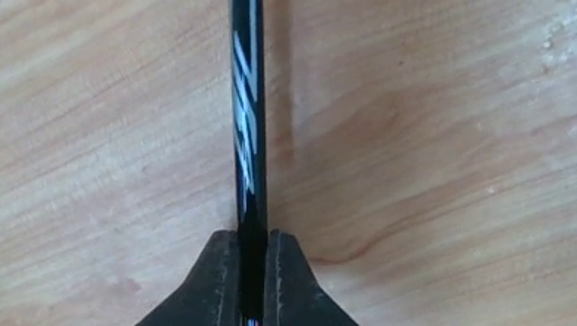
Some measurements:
Work out which of the spot at (x=253, y=307) and the spot at (x=167, y=152) is closer to the camera.
=> spot at (x=253, y=307)
Please compare the spot at (x=242, y=272) and the spot at (x=16, y=154) and say which is nearer to the camera.
=> spot at (x=242, y=272)
Taking depth into account, what's the distance between the spot at (x=318, y=75) and the spot at (x=242, y=272)? [cm] A rough figure will do.
=> 4
The spot at (x=318, y=75) is how far from the camera? [cm] A rough figure will do.
=> 14
Would the spot at (x=576, y=227) be more than 30cm from the camera in this shot? (Y/N)
=> N
